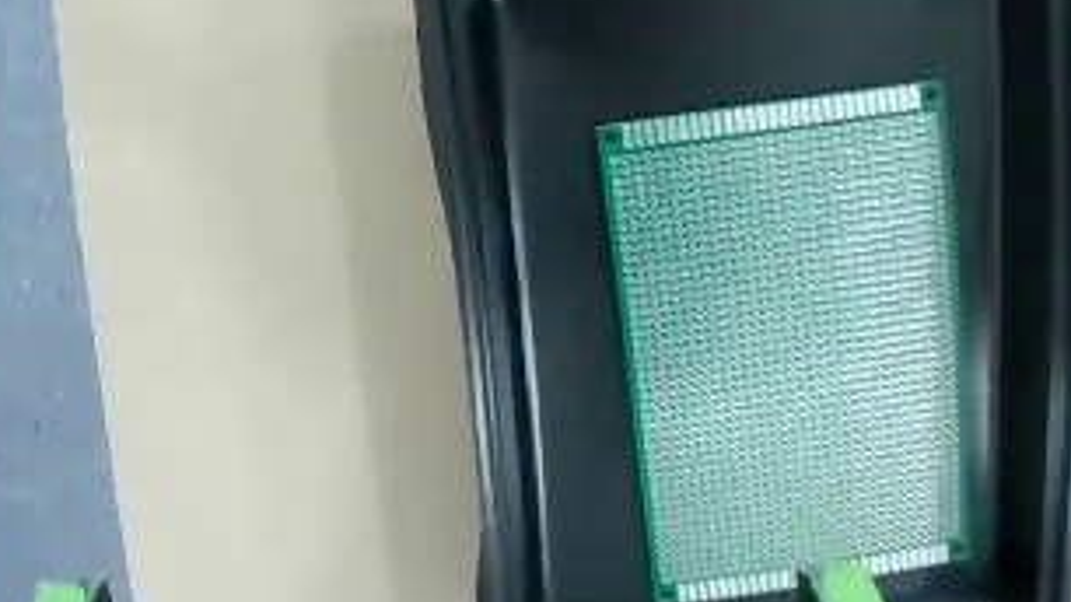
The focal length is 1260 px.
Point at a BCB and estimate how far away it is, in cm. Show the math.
Position in the image: (789, 341)
Edge pixels: (627, 363), (958, 325)
Size in the image = √((958 - 627)² + (363 - 325)²) = 333 px
Physical size ≈ 7.9 cm
Distance = focal length × physical size / size in the image = 1260 × 7.9 / 333 = 29.9 cm
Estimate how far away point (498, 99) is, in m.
0.27
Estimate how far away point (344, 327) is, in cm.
29.3
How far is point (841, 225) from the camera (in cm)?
27.8
